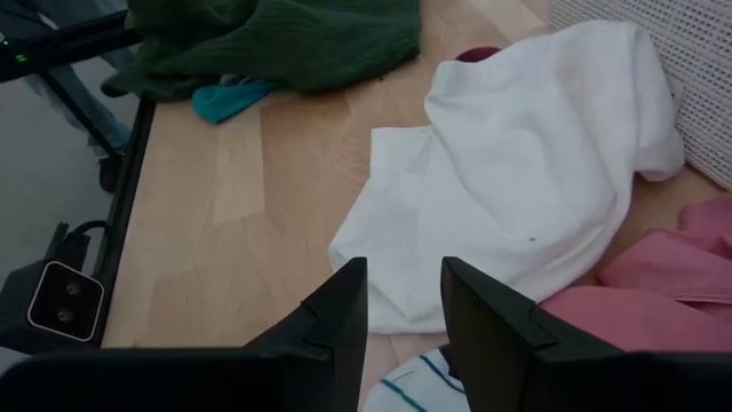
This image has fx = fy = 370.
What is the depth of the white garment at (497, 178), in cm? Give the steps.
Real size ≈ 21.4 cm
Edge pixels: (339, 228), (672, 125)
Apparent size = √((672 − 339)² + (228 − 125)²) = 349 px
Depth = focal length × real size / apparent size = 370 × 21.4 / 349 = 22.7 cm
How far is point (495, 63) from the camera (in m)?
0.257
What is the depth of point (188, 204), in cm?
31.0
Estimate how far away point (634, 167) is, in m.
0.213
